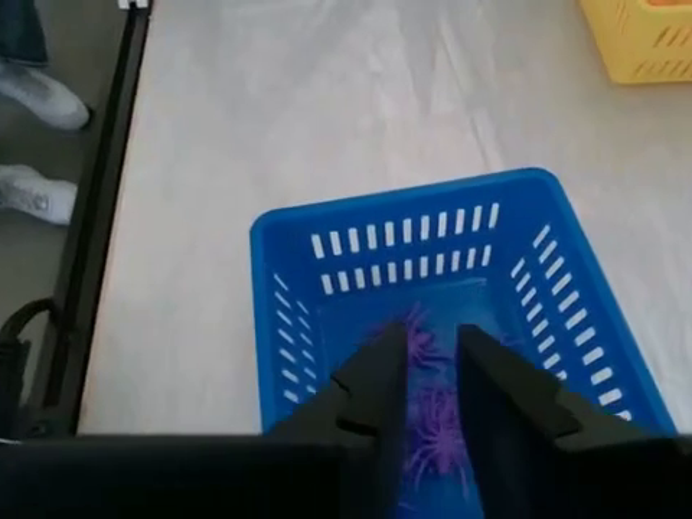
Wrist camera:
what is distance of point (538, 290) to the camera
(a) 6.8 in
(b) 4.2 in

a

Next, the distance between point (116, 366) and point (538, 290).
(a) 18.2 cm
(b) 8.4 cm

a

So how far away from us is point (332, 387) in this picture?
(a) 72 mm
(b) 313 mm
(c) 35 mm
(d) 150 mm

a

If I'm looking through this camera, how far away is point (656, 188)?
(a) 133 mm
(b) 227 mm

b

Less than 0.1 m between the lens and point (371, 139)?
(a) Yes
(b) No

b

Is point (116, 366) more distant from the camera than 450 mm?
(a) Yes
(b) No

b

